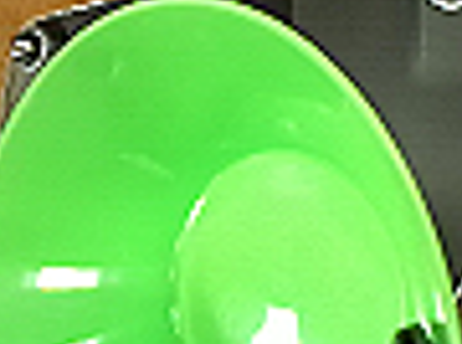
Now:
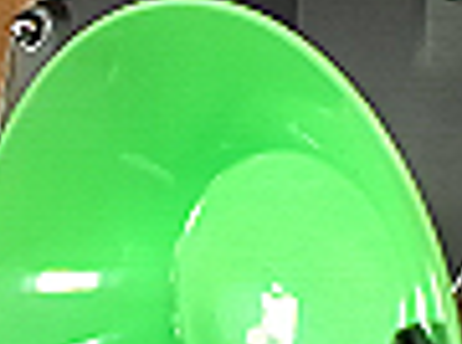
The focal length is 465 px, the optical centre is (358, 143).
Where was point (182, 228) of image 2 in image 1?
moved
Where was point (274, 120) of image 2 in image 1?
moved
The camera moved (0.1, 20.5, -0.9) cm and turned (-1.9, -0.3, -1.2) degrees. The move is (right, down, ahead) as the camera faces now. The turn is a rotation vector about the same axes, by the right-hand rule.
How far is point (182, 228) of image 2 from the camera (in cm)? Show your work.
In image 1: it moved, so can't triangulate
Estimated depth ≈ 18.6 cm
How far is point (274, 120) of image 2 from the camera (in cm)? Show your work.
In image 1: it moved, so can't triangulate
Estimated depth ≈ 17.2 cm
